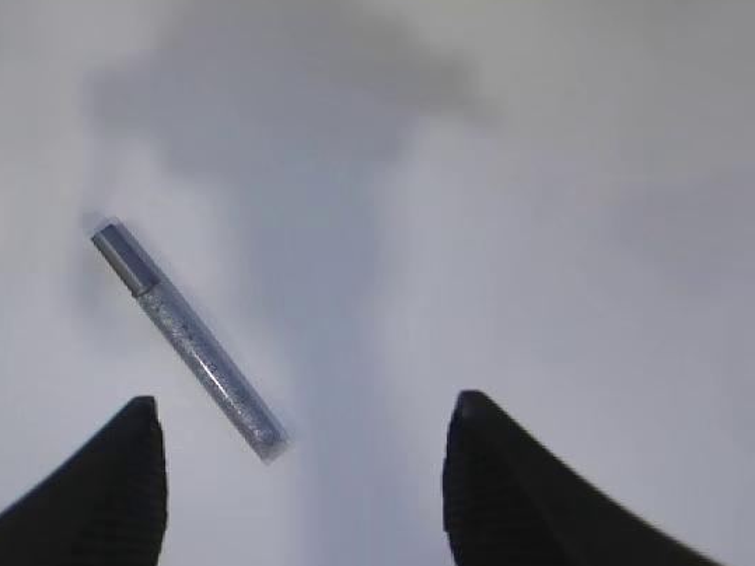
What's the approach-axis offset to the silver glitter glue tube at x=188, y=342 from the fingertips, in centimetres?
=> ~16.5 centimetres
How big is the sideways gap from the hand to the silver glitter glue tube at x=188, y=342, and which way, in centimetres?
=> Left 4.8 centimetres
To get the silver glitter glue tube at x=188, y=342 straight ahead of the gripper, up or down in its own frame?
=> Down
